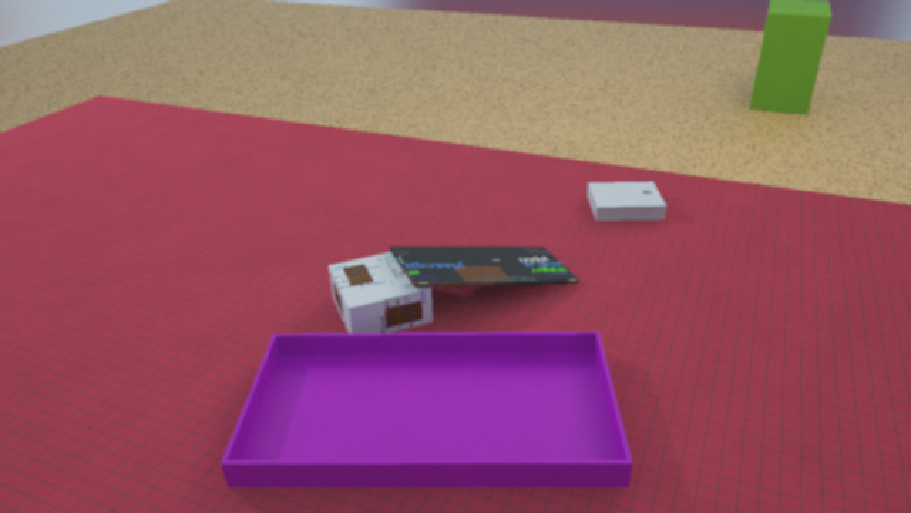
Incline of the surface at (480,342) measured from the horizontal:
89 deg
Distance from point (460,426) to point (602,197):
14.9 in
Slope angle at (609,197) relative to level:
0 deg
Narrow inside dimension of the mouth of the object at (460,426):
5.3 in
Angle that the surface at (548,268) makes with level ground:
14 deg
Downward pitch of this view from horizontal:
31 deg
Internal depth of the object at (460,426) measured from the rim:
0.8 in
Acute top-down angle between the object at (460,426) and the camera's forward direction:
88 deg
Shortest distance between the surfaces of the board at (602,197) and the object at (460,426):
9.3 in
